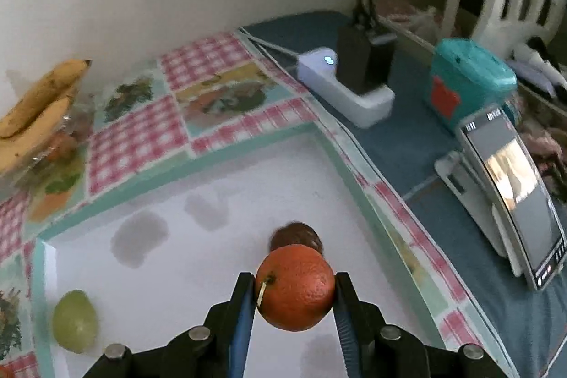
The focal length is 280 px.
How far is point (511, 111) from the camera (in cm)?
24.4
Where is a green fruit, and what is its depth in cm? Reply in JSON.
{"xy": [74, 314], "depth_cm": 15.7}
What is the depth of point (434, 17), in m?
0.361
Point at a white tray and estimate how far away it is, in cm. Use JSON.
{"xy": [219, 215], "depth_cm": 22.7}
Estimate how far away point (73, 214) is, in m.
0.206
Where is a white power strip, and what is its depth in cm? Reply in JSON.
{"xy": [367, 109], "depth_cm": 25.6}
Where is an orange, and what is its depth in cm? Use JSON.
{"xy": [298, 295], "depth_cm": 10.2}
